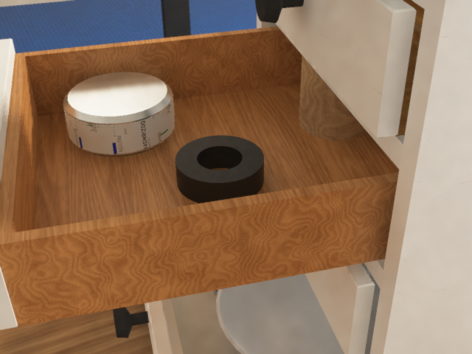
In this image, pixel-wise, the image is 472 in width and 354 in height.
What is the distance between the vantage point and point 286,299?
58.9cm

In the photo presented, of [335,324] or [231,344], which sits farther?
[231,344]

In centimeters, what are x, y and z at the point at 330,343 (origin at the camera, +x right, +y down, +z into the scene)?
(8.1, 14.4, 54.4)

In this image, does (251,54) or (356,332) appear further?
(251,54)

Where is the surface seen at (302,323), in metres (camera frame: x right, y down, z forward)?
(0.059, 0.131, 0.563)

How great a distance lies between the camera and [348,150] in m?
0.483

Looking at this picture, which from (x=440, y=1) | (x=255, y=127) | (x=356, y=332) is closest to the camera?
(x=440, y=1)

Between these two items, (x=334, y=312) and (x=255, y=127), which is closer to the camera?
(x=334, y=312)

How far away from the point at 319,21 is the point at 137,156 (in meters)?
0.177

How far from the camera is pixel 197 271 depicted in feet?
1.154

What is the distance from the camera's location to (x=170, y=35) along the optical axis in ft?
7.169

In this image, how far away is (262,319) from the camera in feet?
1.863

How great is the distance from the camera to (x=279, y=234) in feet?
1.153

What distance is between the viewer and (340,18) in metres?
0.352

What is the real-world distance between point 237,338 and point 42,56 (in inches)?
11.10

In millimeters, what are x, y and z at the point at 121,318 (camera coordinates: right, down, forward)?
(-94, 116, 517)

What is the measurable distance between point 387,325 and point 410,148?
121mm

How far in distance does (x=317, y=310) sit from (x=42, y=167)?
0.277m

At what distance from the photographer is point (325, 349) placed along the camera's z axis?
1.766 feet

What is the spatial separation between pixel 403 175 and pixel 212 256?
11.2 centimetres

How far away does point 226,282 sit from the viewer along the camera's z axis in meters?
0.362

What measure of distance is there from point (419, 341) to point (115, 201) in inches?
8.62

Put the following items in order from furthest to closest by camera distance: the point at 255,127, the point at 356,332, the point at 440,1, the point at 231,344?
the point at 231,344 > the point at 255,127 > the point at 356,332 > the point at 440,1
